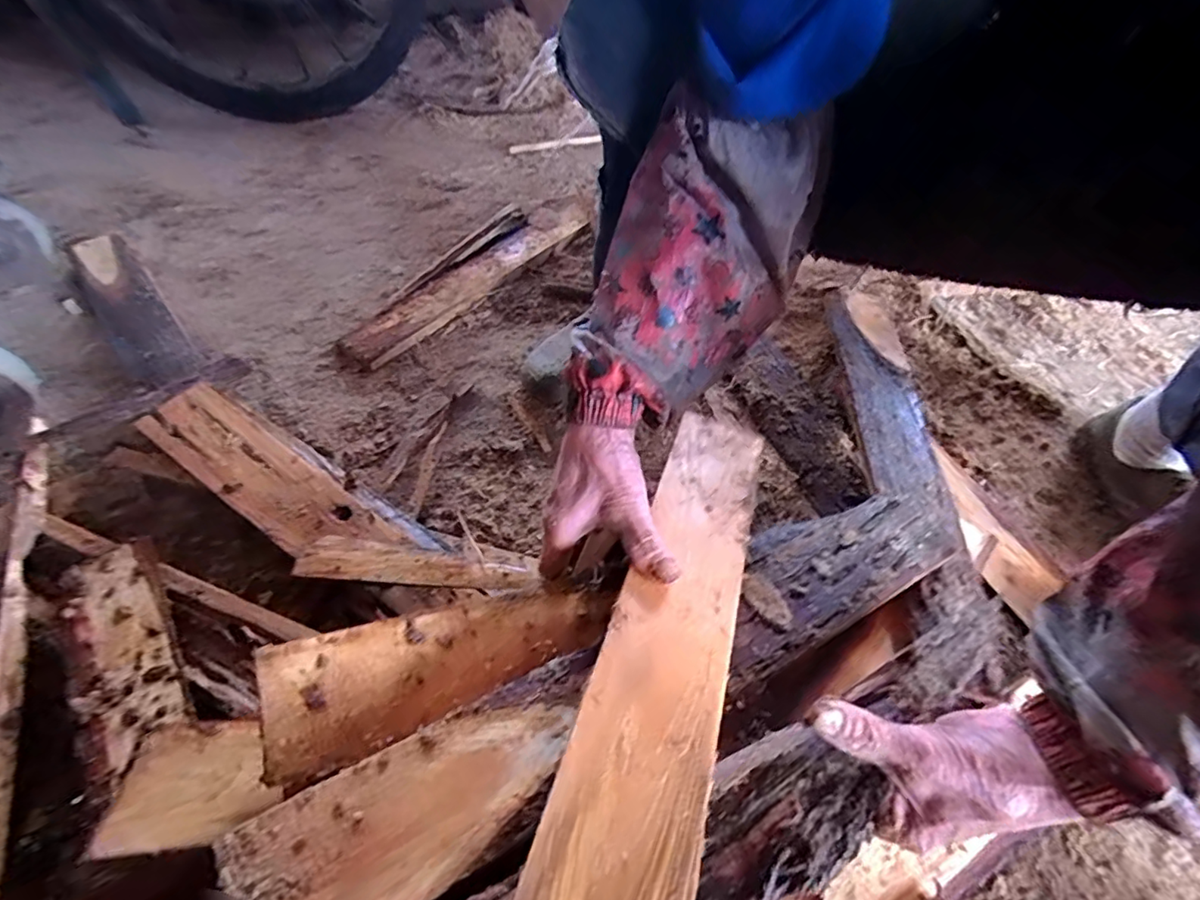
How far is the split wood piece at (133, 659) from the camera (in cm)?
41.9
